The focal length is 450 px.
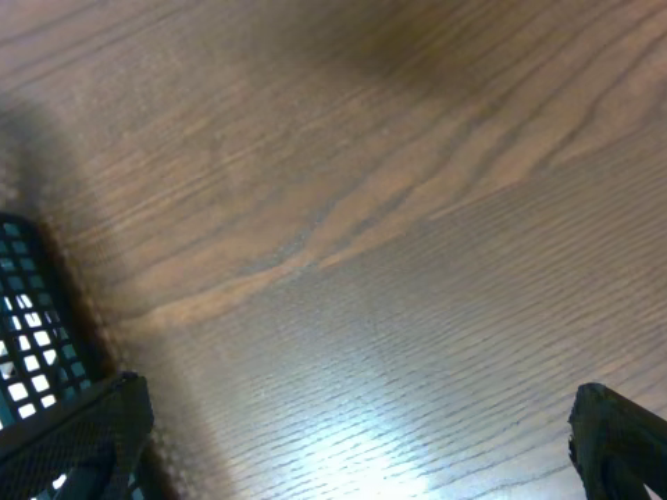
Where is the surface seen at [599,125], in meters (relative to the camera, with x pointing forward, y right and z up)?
(0.251, 0.154, 0.072)

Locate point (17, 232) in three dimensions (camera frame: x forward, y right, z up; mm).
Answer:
(294, -200, 11)

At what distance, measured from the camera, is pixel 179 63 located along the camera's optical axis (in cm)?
29.5

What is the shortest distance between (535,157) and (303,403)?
20.5cm

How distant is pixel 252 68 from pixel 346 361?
0.19 m

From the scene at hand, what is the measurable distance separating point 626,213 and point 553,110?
72mm

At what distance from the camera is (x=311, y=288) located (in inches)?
11.09

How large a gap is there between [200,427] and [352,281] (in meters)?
0.14

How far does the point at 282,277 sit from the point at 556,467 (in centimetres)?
19.9

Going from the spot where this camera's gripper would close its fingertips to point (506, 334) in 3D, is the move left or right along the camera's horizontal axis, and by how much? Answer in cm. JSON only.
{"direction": "right", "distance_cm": 9.8}

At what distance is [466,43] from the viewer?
263 millimetres

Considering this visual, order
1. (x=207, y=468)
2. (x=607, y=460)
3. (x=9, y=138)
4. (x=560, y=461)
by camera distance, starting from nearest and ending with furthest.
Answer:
(x=607, y=460)
(x=560, y=461)
(x=207, y=468)
(x=9, y=138)

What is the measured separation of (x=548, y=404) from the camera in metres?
0.26

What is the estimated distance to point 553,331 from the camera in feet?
0.84

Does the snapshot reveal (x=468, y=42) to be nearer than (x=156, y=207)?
Yes

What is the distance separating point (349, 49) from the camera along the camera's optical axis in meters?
0.28

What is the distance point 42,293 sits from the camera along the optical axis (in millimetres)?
288

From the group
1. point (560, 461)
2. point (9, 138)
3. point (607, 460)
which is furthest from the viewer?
point (9, 138)

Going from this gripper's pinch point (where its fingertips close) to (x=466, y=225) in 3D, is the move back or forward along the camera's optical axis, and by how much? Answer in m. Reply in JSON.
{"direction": "forward", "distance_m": 0.170}

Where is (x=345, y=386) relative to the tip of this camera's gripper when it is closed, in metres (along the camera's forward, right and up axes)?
(0.184, 0.003, -0.050)

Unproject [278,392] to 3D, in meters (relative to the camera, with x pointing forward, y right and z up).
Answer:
(0.286, -0.034, -0.090)

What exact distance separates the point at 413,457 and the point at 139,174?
0.821 ft

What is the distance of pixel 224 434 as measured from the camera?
29.3 centimetres

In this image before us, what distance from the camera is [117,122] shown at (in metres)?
0.30

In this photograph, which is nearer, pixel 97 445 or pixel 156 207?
pixel 97 445

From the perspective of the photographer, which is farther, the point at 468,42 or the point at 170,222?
the point at 170,222

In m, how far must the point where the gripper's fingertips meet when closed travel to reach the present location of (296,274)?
0.19
